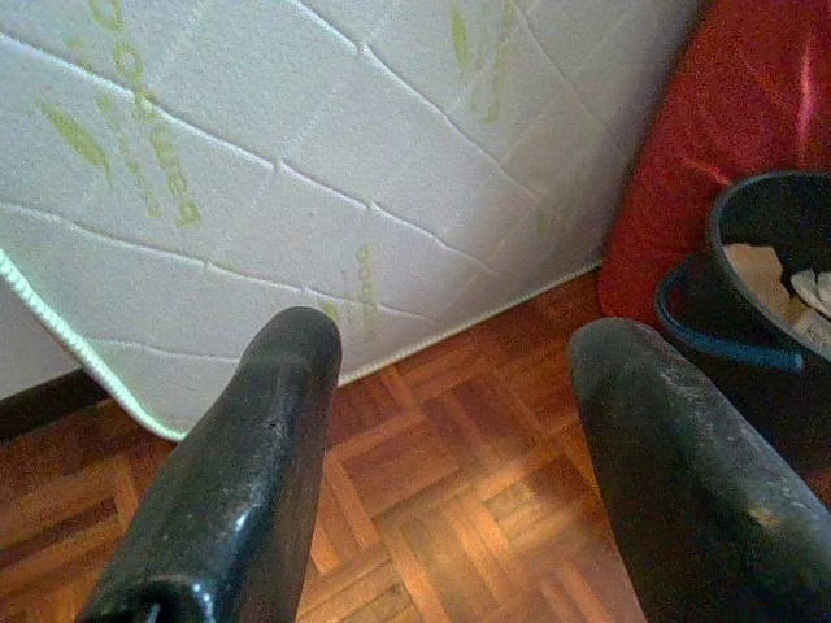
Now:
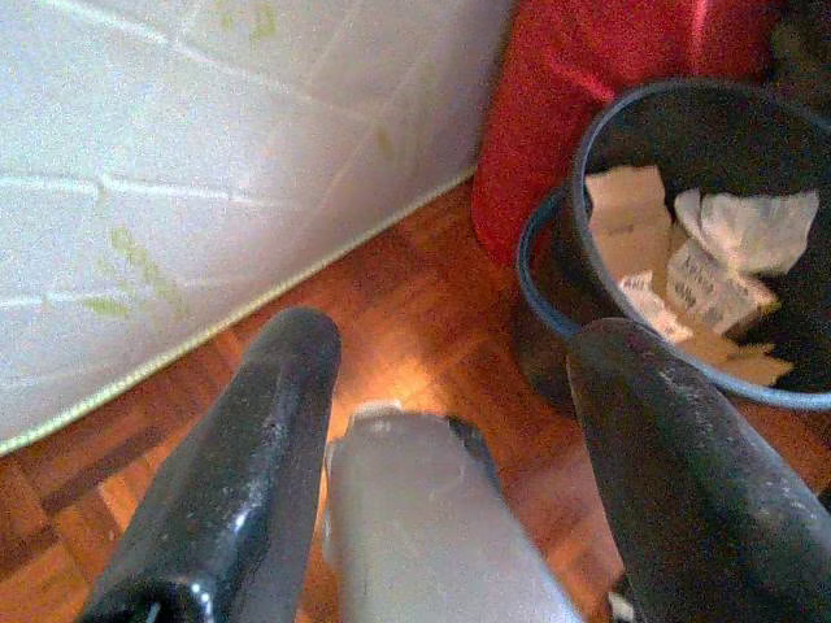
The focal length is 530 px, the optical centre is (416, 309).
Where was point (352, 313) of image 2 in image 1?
[496, 365]
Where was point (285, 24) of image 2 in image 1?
[503, 114]
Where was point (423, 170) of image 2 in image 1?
[563, 253]
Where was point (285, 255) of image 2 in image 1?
[448, 306]
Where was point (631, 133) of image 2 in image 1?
[749, 212]
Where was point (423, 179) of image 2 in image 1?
[561, 262]
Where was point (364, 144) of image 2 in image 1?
[527, 217]
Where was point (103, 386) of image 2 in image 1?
hidden
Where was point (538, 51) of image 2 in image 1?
[670, 151]
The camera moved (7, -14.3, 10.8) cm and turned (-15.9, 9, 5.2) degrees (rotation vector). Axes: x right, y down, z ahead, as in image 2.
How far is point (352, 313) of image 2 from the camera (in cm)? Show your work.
Same point in image 1: (496, 365)
Lens distortion: small
With the camera's turn undone = (496, 365) rotated by (15.9, -9, -5.2) degrees = (410, 213)
Shift in y = 213 − 313 = -100 px
Pixels from centre = 213 − 309 = -96 px
Depth = (focal length × move down − pixels from centre × move ahead) / shift = (530 × (-14.3) − (-96) × 10.8) / (-100) = (-7579 − (-1036.8)) / (-100) = -6542.2 / (-100) = 65.4 cm
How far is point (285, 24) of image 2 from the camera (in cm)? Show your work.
Same point in image 1: (503, 114)
Lens distortion: small
With the camera's turn undone = (503, 114) rotated by (15.9, -9, -5.2) degrees = (398, -78)
Shift in x = 398 − 285 = 113 px
Pixels from centre = 398 − 416 = -18 px
Depth = (focal length × move right − pixels from centre × move ahead) / shift = (530 × 7 − (-18) × 10.8) / 113 = (3710 − (-194.4)) / 113 = 3904.4 / 113 = 34.6 cm
